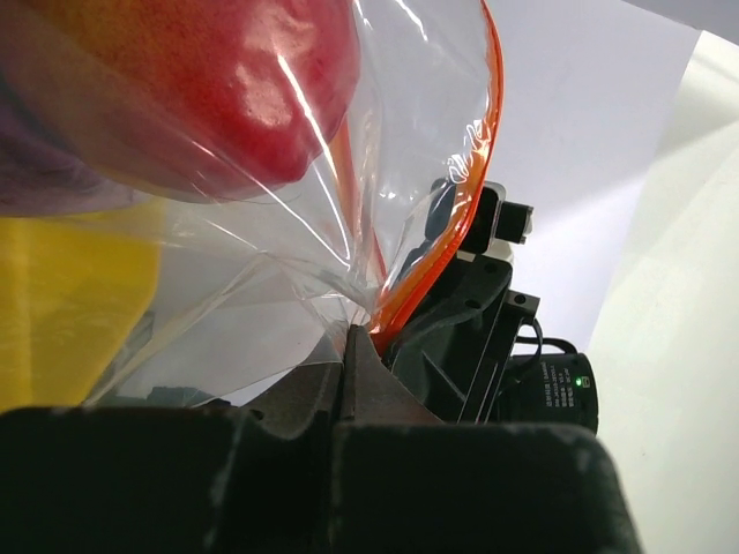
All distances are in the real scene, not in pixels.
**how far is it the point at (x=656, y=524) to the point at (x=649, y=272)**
That's roughly 667 mm.

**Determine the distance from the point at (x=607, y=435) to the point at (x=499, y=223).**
approx 955 mm

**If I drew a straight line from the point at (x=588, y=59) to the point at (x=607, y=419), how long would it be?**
Around 747 mm.

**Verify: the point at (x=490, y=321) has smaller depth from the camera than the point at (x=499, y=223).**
Yes

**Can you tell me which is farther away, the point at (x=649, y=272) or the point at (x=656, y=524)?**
The point at (x=656, y=524) is further.

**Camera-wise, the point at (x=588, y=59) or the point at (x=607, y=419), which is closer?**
The point at (x=588, y=59) is closer.

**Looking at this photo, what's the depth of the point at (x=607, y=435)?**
Close to 1014 mm.

